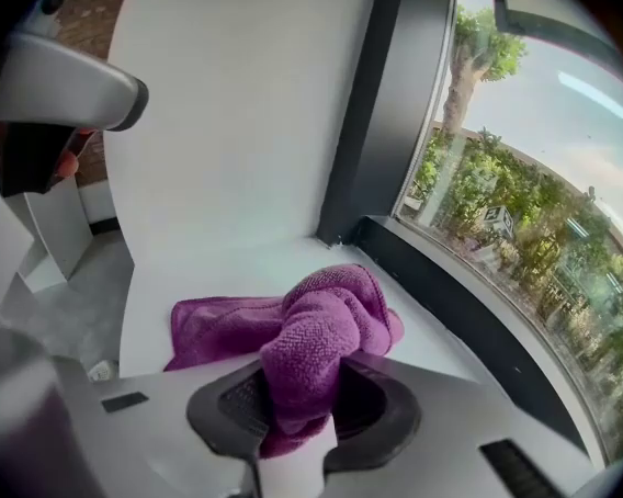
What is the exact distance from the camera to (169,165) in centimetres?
11.9

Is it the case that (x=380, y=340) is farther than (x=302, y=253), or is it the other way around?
(x=302, y=253)

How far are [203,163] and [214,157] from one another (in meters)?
0.013

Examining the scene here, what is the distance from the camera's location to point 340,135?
0.629ft

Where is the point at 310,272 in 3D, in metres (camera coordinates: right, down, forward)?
(-0.001, 0.028, 0.194)

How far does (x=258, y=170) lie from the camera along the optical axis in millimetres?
171

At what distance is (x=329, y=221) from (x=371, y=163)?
9.4 cm

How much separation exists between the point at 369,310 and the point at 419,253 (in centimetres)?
11.8

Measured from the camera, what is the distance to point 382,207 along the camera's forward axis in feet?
0.822

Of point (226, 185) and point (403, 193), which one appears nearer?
point (226, 185)

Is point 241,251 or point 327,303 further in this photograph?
point 241,251

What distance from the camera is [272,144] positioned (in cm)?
16.3

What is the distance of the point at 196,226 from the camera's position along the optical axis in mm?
165

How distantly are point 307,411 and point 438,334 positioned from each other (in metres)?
0.168

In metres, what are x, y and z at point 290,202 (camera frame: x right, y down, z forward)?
(-0.028, -0.062, 0.214)

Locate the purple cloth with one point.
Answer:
(319,319)

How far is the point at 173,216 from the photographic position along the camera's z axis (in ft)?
0.473

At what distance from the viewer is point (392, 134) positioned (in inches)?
7.03
